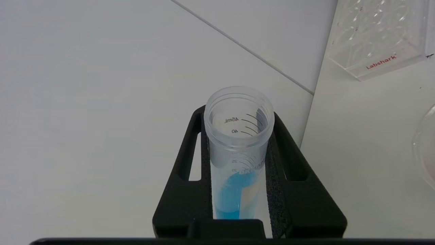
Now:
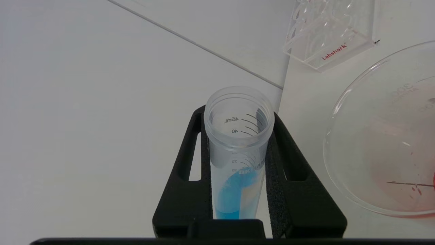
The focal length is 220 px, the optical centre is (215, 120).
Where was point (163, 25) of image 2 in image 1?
[207, 20]
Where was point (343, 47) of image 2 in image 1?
[392, 58]
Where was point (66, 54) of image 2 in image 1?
[115, 40]
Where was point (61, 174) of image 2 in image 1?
[104, 157]
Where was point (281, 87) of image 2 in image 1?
[312, 93]
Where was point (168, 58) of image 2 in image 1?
[209, 53]
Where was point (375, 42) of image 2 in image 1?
[427, 56]
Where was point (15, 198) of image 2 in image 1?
[62, 177]
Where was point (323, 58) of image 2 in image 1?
[367, 67]
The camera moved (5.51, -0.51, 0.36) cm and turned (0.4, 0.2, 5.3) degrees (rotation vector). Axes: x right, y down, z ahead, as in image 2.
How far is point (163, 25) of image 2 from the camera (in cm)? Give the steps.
In image 1: (207, 20)
Lens distortion: small
Without the rotation = (207, 20) rotated by (-0.4, -0.2, -5.3) degrees = (197, 23)
Parallax in x = 197 - 163 = 34 px
Pixels from centre = 197 - 215 = -18 px
Depth = (focal length * move right - pixels from centre * move ahead) / parallax = (220 * 5.51 - (-18) * 0.36) / 34 = (1212.2 - (-6.48)) / 34 = 1218.68 / 34 = 35.8 cm
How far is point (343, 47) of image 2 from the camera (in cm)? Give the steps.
In image 1: (392, 58)
Lens distortion: small
Without the rotation = (392, 58) rotated by (-0.4, -0.2, -5.3) degrees = (384, 44)
Parallax in x = 384 - 343 = 41 px
Pixels from centre = 384 - 215 = 169 px
Depth = (focal length * move right - pixels from centre * move ahead) / parallax = (220 * 5.51 - 169 * 0.36) / 41 = (1212.2 - 60.84) / 41 = 1151.36 / 41 = 28.1 cm
